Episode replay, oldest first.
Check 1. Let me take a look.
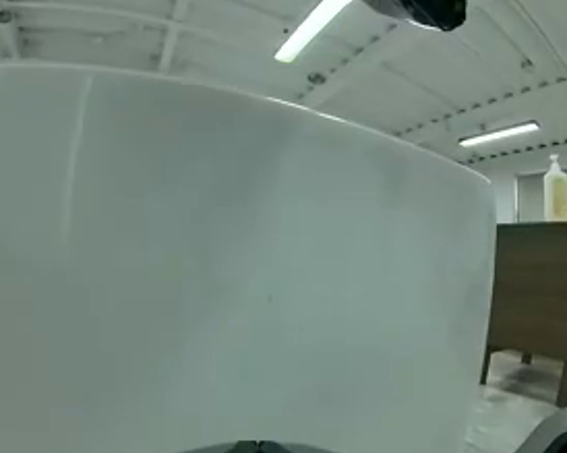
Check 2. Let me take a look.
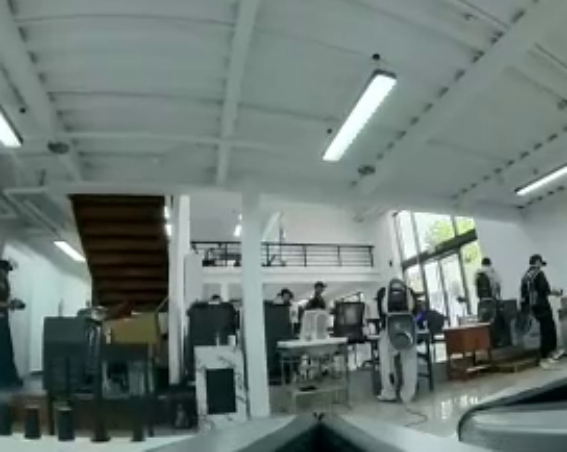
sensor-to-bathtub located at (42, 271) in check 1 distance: 14 centimetres
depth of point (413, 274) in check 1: 24 centimetres
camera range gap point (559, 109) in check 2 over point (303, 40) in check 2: 42 centimetres
